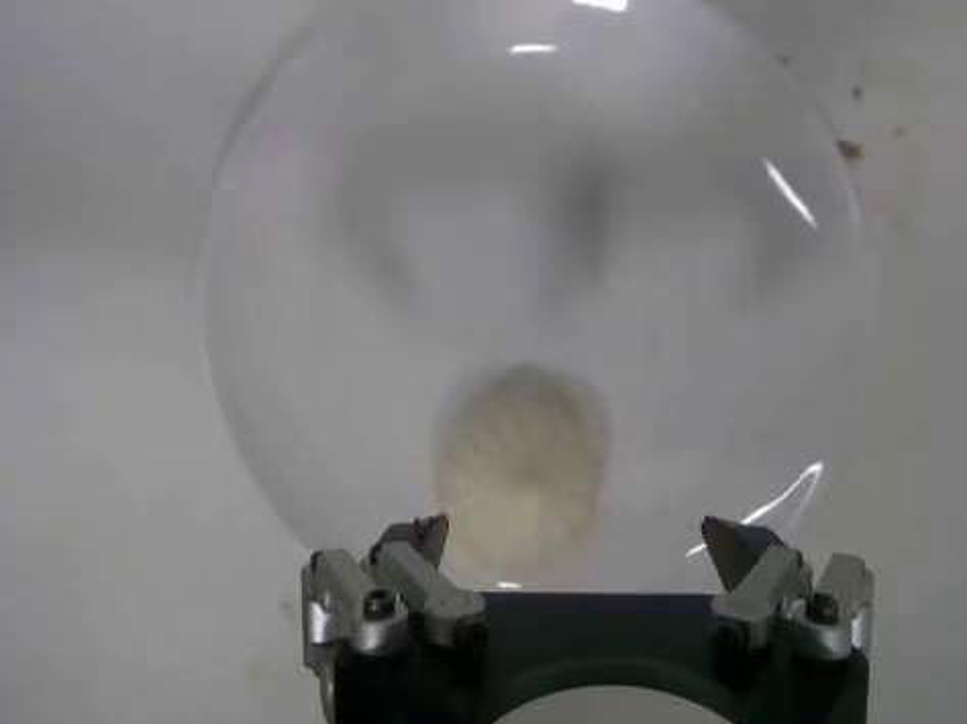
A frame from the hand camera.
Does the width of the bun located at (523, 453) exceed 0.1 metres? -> no
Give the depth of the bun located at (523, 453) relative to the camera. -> 13.1 inches
